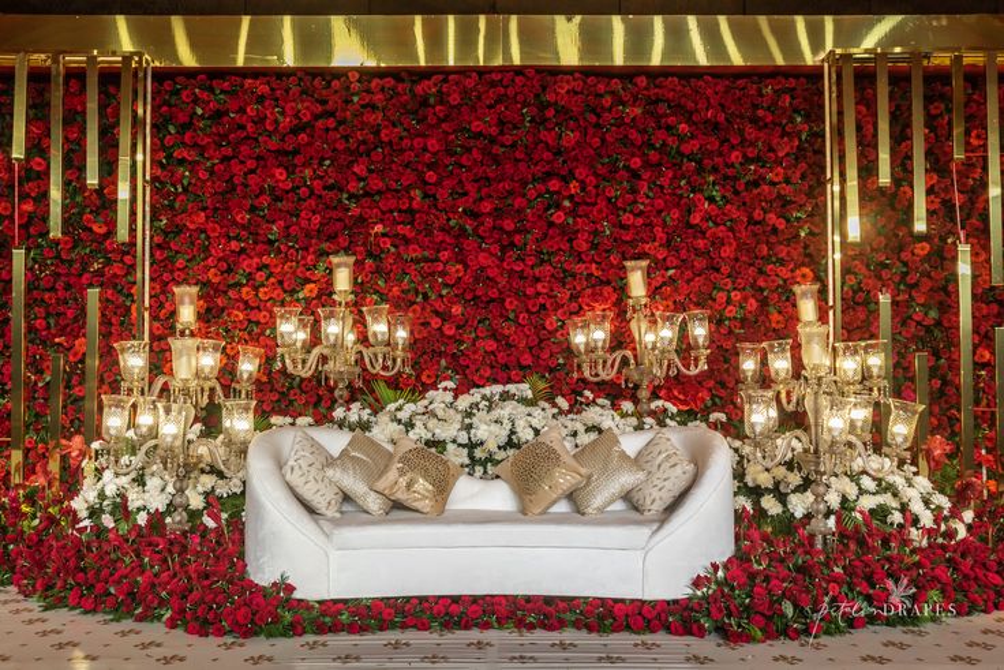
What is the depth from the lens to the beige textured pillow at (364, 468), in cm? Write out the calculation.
Edge pixels: (333, 459), (392, 504)
Real size parallel to the image plane ≈ 33.2 cm
Size in the image = √((392 − 333)² + (504 − 459)²) = 74 px
Focal length ≈ 900 px
Distance from the camera = focal length × real size ÷ size in the image = 900 × 33.2 ÷ 74 = 403.8 cm
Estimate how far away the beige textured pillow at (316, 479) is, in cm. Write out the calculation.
Edge pixels: (299, 430), (339, 516)
Real size parallel to the image plane ≈ 42.1 cm
Size in the image = √((339 − 299)² + (516 − 430)²) = 95 px
Distance from the camera = focal length × real size ÷ size in the image = 900 × 42.1 ÷ 95 = 398.8 cm
